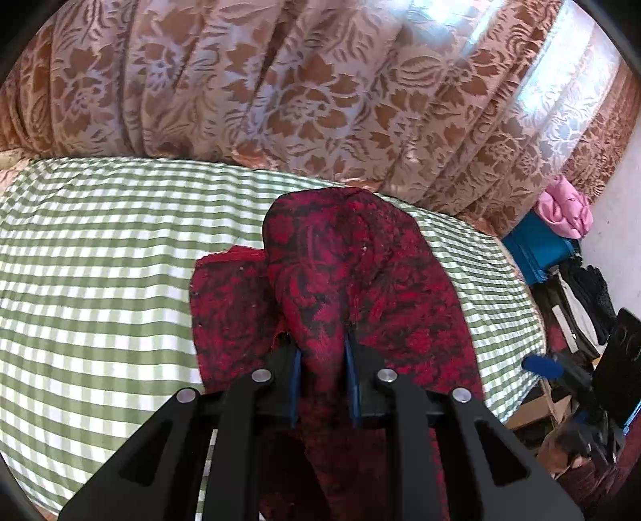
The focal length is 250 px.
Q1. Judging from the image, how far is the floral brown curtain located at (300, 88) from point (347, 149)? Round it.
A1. approx. 19cm

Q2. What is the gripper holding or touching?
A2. The gripper is at a dark red and black patterned cloth and seems to be holding it.

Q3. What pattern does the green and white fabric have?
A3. A gingham check.

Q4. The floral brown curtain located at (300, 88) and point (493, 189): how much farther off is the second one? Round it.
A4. approx. 27cm

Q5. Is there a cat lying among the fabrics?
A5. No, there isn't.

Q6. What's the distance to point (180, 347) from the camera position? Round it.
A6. approx. 20cm

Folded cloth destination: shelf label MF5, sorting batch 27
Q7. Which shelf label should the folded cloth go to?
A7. The folded cloth should go to shelf label MF5.

